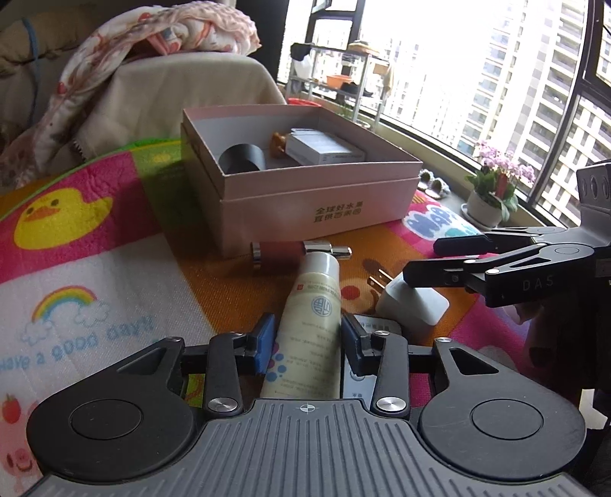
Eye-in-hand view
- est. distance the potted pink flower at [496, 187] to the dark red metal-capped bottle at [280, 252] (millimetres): 1672
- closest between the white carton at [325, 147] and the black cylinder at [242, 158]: black cylinder
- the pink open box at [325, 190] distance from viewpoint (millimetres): 211
